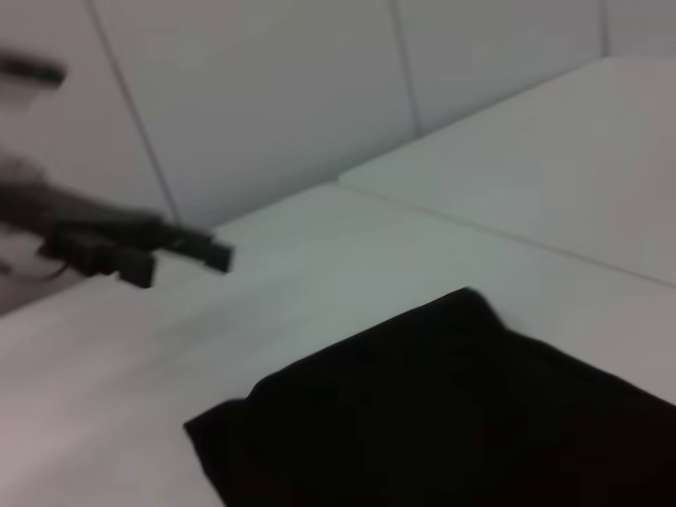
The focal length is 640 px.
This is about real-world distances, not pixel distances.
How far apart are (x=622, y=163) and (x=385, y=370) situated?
405mm

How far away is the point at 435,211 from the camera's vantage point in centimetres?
70.4

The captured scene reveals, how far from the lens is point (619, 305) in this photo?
0.47 meters

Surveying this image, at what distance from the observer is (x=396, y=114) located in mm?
966

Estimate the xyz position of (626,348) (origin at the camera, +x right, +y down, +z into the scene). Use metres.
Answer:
(0.187, 0.061, 0.428)

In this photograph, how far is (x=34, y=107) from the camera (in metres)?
0.76

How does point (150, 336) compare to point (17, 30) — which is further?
point (17, 30)

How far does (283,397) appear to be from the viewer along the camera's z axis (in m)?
0.46

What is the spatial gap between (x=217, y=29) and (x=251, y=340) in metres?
0.46

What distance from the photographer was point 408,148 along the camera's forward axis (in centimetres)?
93.8

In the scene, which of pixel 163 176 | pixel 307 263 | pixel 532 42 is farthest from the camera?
pixel 532 42

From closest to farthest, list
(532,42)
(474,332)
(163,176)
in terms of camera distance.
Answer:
(474,332), (163,176), (532,42)

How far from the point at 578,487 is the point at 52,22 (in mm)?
717

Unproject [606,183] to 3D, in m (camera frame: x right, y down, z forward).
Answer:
(0.270, -0.074, 0.663)

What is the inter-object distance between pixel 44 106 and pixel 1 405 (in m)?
0.37

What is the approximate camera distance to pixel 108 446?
465 millimetres

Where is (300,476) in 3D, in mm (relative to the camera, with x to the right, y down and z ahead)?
(-27, 135, 390)

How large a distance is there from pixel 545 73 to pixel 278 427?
0.83 meters

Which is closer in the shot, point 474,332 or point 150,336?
point 474,332

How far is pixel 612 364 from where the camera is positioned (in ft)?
1.37

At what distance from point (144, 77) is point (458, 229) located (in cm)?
43.8

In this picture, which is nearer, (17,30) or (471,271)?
(471,271)

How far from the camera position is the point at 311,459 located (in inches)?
15.75
